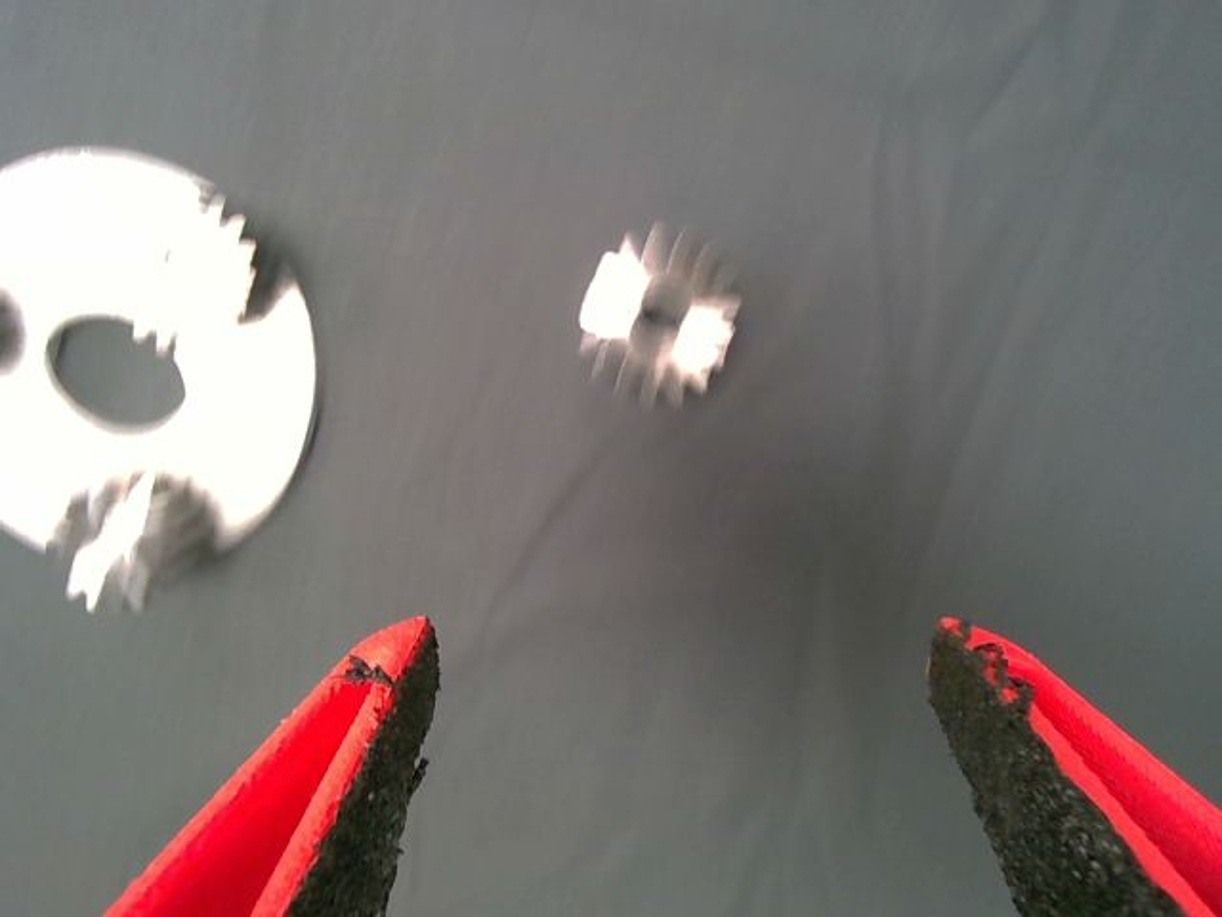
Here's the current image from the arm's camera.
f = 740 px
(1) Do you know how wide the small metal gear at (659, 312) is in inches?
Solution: 2 inches.
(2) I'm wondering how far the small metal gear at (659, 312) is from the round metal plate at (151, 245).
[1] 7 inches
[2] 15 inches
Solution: 1
